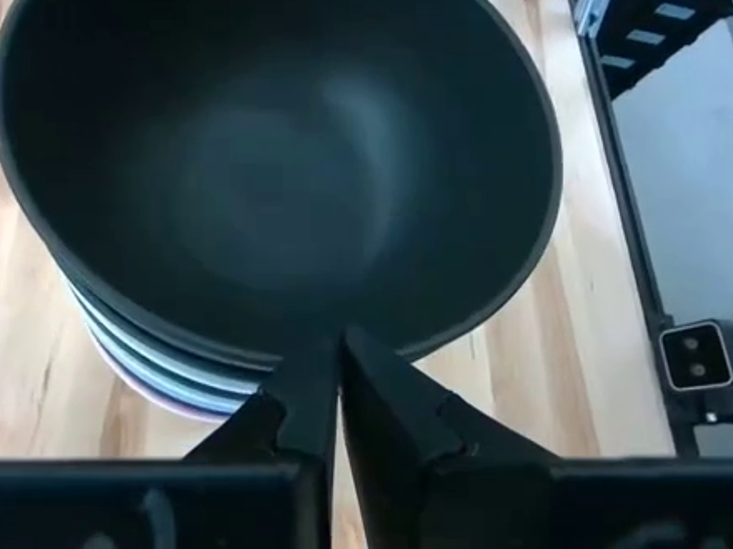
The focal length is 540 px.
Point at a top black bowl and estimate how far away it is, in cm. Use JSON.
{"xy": [274, 122], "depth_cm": 20.5}
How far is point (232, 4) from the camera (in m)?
0.19
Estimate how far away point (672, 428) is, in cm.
38.2
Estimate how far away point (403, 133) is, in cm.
19.9
